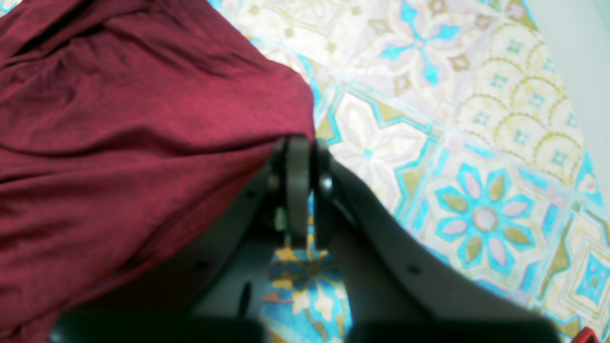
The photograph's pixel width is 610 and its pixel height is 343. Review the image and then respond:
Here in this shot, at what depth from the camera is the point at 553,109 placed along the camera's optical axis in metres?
0.177

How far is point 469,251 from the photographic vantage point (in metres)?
0.173

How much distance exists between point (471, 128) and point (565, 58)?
84 mm

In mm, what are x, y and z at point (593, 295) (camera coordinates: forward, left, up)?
(166, -189, -81)

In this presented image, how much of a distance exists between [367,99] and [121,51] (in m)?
0.173

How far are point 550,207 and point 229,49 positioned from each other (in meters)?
0.237

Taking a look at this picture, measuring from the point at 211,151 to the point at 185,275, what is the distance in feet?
0.390

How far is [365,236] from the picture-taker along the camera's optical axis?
0.068 meters

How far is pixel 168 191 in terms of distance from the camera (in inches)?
6.41

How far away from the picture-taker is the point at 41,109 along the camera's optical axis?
0.569 ft

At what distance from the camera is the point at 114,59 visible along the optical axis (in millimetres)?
177

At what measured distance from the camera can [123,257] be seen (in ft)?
0.534

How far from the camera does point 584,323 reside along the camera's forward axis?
0.542ft

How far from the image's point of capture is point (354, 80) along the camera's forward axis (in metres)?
0.186

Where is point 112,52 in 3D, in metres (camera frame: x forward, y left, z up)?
(0.178, 0.132, 0.082)

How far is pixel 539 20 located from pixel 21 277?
0.390 metres

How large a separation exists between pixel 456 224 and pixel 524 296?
2.49 inches

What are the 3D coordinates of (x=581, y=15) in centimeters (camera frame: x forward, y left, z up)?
(18.0, -19.7, 11.2)
